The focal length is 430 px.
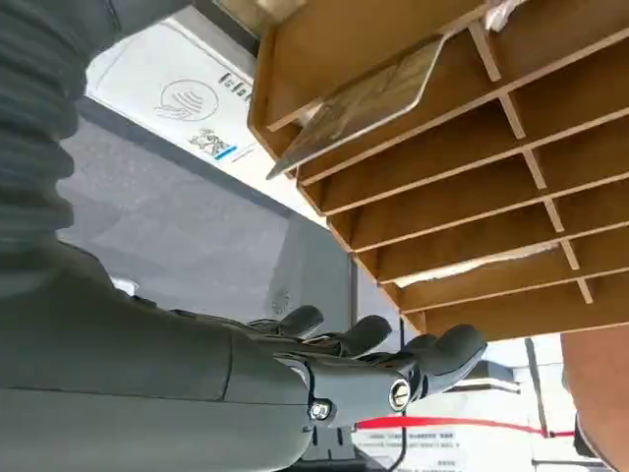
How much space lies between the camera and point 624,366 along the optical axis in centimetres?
52.5

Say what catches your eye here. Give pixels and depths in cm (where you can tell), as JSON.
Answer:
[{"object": "box", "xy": [568, 177], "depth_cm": 16.5}, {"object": "yellowish card", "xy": [364, 100]}]

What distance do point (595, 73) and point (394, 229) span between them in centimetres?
10.9

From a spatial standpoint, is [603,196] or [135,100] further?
[135,100]

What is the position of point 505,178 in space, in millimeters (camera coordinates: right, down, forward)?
(86, -26, 184)

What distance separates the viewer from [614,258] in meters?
0.183

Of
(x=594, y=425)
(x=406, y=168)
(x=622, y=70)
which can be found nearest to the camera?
(x=622, y=70)

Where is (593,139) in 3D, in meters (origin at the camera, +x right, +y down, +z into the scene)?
(0.115, -0.040, 0.164)

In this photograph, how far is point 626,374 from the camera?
52.2cm

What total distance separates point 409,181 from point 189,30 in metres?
0.121

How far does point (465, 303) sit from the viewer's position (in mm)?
254

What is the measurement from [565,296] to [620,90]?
11.7 cm

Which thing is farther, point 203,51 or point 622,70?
point 203,51

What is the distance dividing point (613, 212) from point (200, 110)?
21.5 cm

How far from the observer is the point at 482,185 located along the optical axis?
191mm

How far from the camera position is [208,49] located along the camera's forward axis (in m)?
0.208

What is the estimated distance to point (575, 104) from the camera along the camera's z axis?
150 millimetres

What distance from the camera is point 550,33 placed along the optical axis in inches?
5.52
